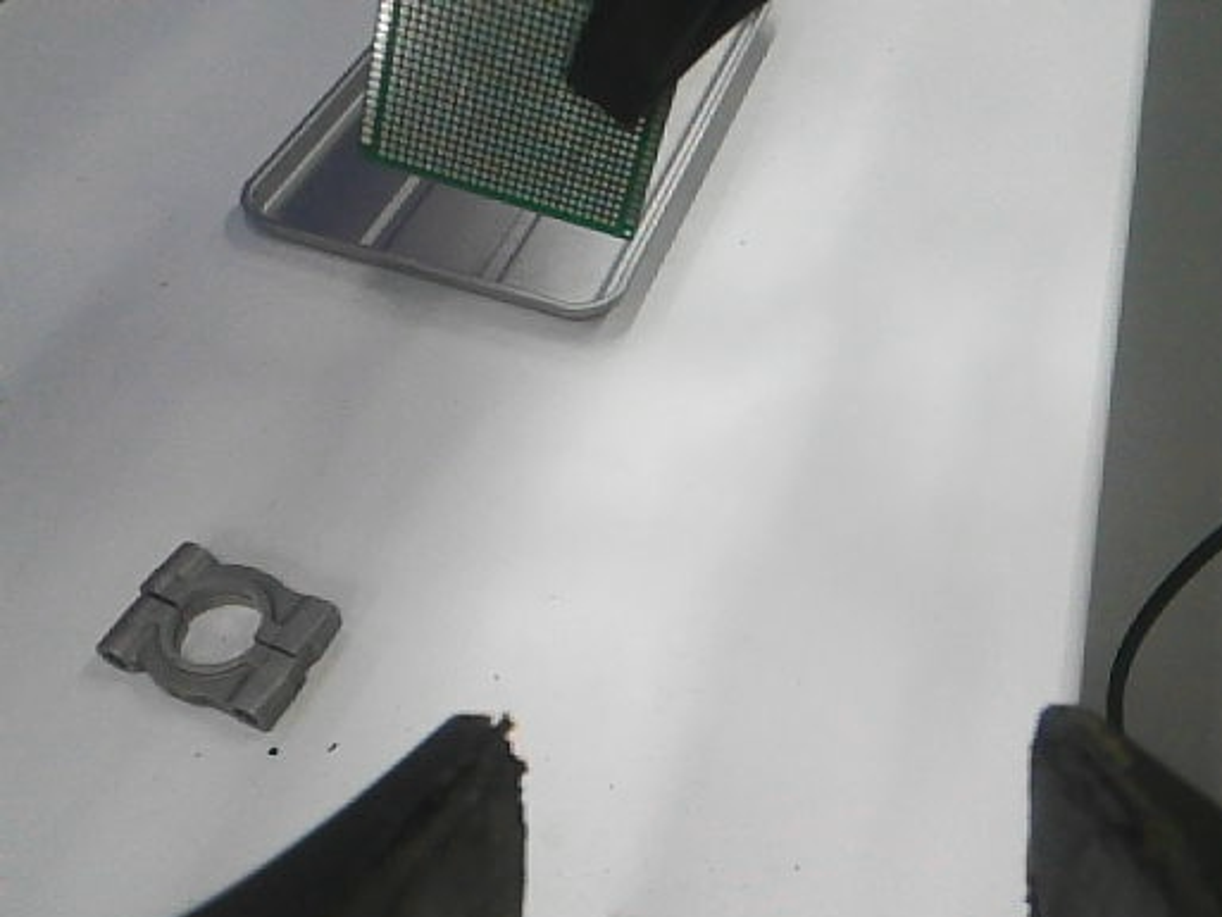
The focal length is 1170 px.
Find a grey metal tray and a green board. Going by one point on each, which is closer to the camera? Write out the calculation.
Grey metal tray: pixel (325, 196), depth: about 44.4 cm
Green board: pixel (472, 108), depth: about 32.5 cm
Depths: 32.5 < 44.4
Closer: green board
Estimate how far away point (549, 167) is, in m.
0.332
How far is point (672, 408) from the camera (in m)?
0.405
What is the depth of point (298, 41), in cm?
50.7
